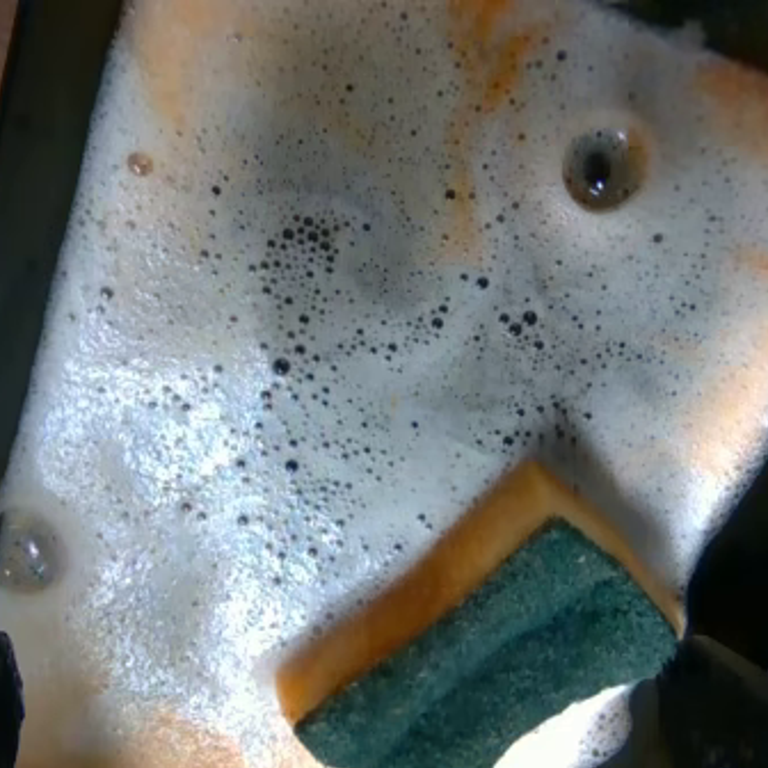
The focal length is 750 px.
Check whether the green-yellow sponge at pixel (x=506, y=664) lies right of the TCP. yes
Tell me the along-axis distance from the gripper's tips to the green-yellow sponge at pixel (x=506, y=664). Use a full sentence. Along where the gripper points, the separation between its tips and the green-yellow sponge at pixel (x=506, y=664) is 6.1 cm.
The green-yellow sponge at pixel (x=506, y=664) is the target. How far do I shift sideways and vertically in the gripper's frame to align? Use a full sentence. The alignment correction needed for the green-yellow sponge at pixel (x=506, y=664) in the end effector's frame is 4.0 cm to the right and 5.9 cm down.
